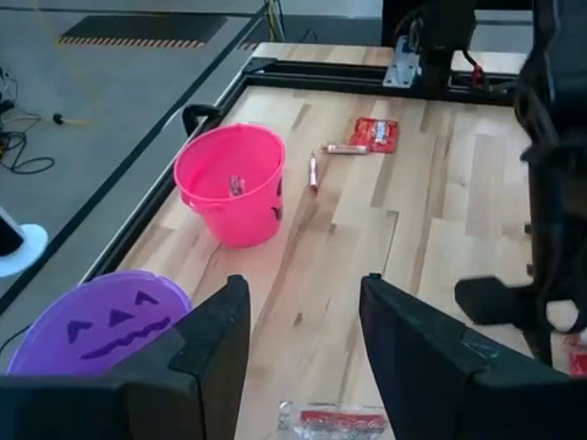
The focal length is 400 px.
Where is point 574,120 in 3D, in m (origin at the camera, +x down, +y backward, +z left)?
(-0.076, -0.313, -0.213)

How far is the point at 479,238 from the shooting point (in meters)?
0.527

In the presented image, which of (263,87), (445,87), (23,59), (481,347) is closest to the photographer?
(481,347)

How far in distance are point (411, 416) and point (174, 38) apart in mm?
3430

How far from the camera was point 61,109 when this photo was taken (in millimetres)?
2560

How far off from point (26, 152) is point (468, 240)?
8.488ft

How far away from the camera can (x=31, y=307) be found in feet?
5.085

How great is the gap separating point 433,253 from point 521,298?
160 millimetres

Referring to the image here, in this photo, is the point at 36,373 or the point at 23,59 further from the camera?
the point at 23,59

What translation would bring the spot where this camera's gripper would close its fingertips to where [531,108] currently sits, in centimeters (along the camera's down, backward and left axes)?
(-10.9, -21.5, -18.5)

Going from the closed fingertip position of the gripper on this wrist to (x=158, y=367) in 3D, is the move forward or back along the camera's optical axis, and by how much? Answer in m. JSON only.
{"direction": "back", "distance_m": 0.051}

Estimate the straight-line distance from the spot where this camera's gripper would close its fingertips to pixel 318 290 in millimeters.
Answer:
398

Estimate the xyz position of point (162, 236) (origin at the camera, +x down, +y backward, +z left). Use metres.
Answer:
(0.025, -0.584, 0.198)

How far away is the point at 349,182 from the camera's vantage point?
617 mm

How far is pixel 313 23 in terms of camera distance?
9.404ft

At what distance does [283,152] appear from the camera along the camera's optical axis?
50.1 centimetres

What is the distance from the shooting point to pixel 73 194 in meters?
1.985

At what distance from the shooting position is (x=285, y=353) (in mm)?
451

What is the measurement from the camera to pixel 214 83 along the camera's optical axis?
252.9 cm

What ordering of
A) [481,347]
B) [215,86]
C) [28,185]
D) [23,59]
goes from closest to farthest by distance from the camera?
[481,347] < [28,185] < [215,86] < [23,59]

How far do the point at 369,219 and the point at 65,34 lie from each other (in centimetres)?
387.0

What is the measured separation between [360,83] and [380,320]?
735 millimetres

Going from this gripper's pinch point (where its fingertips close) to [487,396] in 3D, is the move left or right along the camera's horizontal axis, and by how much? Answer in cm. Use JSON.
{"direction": "right", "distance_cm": 2.3}

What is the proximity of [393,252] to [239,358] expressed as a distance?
0.461 m

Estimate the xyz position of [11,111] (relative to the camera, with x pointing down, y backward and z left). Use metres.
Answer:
(-0.753, -2.625, 1.960)

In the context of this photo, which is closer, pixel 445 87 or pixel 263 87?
pixel 445 87

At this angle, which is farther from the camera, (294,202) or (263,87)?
(263,87)
